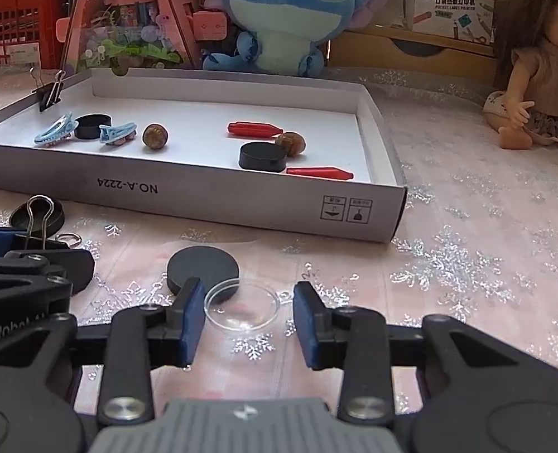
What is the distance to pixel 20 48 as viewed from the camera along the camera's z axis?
49.4 cm

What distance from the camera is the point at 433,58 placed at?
0.482m

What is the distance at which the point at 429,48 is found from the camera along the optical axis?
18.83 inches

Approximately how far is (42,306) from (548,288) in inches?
9.42

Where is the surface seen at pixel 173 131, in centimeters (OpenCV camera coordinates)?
(-8.8, -7.9, 33.5)

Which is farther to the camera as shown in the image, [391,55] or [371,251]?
[391,55]

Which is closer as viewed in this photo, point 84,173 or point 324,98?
point 84,173

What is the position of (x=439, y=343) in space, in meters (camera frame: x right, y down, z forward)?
(0.033, 0.025, 0.079)

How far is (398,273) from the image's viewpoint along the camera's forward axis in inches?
8.07

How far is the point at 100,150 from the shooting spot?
0.961ft

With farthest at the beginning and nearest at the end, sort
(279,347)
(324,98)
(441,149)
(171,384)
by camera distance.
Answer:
(324,98), (441,149), (279,347), (171,384)

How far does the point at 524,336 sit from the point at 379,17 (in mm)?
446

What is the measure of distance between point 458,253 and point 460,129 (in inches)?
9.31

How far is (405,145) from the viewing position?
35.1cm

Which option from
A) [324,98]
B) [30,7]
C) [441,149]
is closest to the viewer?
[441,149]

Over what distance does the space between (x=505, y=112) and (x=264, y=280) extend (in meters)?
0.367

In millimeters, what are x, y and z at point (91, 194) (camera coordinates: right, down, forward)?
(-109, -17, 225)

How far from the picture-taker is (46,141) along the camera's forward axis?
287 mm

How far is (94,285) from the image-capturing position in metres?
0.176

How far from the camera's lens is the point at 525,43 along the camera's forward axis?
390 mm

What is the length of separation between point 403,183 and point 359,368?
16.7cm

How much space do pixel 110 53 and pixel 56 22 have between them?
15.7cm

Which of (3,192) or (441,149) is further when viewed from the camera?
(441,149)
